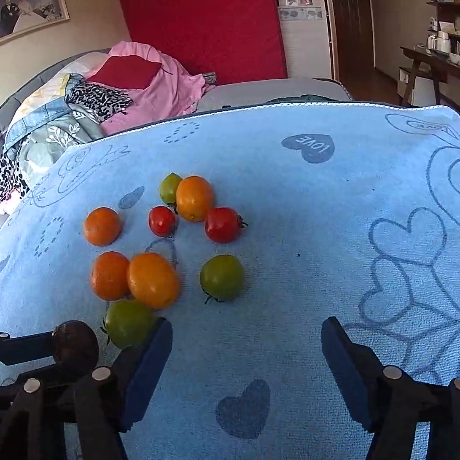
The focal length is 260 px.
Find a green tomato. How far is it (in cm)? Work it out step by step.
Location: (222, 274)
Edge pixels: (222, 254), (222, 300)
Apparent span = 300 - 254 = 46 px
Actual span ≈ 3.0 cm
Depth = focal length * actual span / apparent span = 260 * 3.0 / 46 = 17.0 cm
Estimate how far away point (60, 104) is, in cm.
81.3
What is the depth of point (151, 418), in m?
0.13
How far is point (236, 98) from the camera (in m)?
1.52
